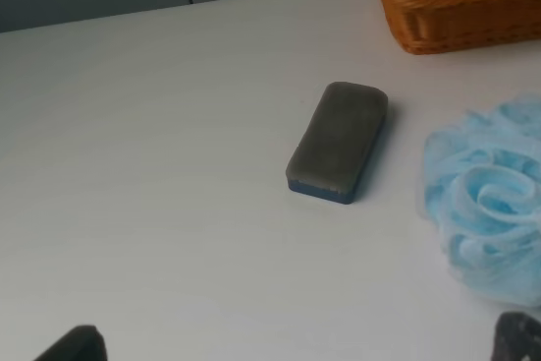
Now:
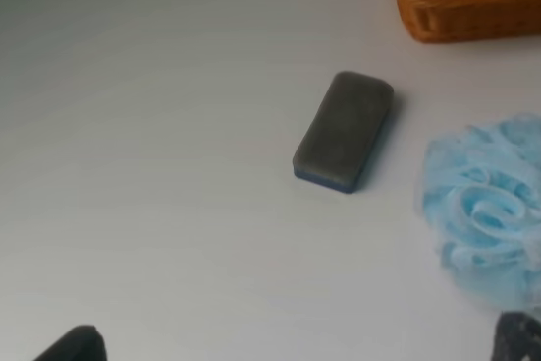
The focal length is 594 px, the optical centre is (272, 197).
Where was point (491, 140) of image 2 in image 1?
[492, 123]
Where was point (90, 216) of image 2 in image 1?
[75, 241]
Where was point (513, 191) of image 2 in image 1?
[521, 170]
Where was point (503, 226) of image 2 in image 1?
[513, 211]
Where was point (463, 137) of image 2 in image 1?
[462, 123]
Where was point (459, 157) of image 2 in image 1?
[459, 143]
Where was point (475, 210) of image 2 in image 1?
[482, 194]
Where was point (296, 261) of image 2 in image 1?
[294, 274]
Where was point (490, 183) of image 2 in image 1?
[495, 163]
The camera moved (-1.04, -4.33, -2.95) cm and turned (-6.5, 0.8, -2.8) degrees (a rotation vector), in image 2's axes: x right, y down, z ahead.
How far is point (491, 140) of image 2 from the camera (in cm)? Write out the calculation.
Same point in image 1: (492, 123)
Lens distortion: small
Corrected for the turn = (492, 123) rotated by (6.5, -0.8, 2.8) degrees = (492, 65)
Parallax in y = 65 - 140 = -75 px
Pixels from centre = 65 - 197 = -132 px
Depth = (focal length * move down - pixels from centre * move ahead) / parallax = (594 * (-4.33) - (-132) * (-2.95)) / (-75) = (-2572.02 - 389.4) / (-75) = -2961.42 / (-75) = 39.5 cm
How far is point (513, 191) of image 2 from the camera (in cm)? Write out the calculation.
Same point in image 1: (521, 170)
Lens distortion: small
Corrected for the turn = (521, 170) rotated by (6.5, -0.8, 2.8) degrees = (517, 114)
Parallax in y = 114 - 191 = -77 px
Pixels from centre = 114 - 197 = -83 px
Depth = (focal length * move down - pixels from centre * move ahead) / parallax = (594 * (-4.33) - (-83) * (-2.95)) / (-77) = (-2572.02 - 244.85) / (-77) = -2816.87 / (-77) = 36.6 cm
